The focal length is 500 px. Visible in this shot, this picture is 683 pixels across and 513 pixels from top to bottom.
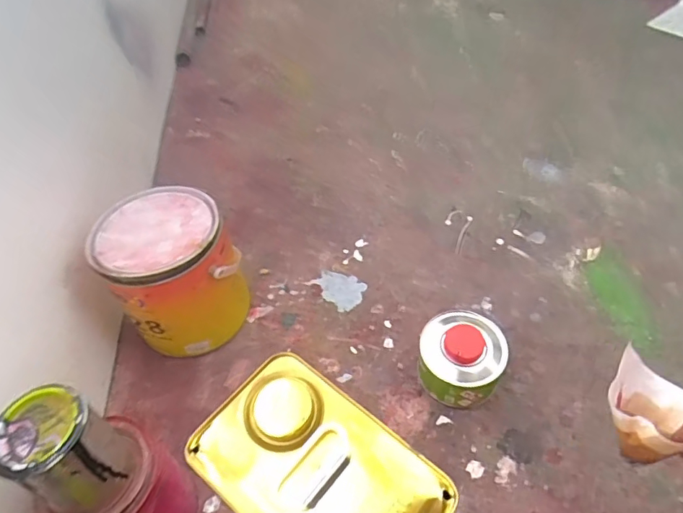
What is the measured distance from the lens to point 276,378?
38.2 cm

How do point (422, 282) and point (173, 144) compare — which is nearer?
point (422, 282)

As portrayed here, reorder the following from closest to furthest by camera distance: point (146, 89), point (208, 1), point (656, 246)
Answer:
1. point (656, 246)
2. point (146, 89)
3. point (208, 1)

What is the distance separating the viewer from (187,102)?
3.630 feet

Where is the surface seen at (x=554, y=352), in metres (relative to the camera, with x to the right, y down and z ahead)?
(0.274, 0.123, 0.647)

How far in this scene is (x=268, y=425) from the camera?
0.36 metres

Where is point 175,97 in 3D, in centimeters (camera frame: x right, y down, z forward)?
(-36.9, -35.3, 111.6)

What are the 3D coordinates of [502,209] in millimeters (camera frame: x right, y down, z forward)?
(259, -76, 804)

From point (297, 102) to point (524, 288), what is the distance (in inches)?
24.52

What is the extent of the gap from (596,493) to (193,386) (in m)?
0.49

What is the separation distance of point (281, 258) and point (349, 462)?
48.2 cm

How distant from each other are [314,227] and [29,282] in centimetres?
41.2

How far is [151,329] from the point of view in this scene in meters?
0.63

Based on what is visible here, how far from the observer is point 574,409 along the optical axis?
1.968ft

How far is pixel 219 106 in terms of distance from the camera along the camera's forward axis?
1090mm

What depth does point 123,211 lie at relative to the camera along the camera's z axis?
64.3cm

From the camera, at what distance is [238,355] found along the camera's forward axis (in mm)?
681

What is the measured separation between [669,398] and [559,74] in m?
0.81

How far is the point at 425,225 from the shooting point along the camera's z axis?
811 mm

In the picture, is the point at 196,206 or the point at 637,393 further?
the point at 196,206

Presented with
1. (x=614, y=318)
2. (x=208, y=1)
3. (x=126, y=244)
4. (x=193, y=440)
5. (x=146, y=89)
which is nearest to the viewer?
(x=193, y=440)

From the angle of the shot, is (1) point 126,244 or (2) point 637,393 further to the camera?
(1) point 126,244

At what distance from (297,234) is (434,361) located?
33.7 centimetres
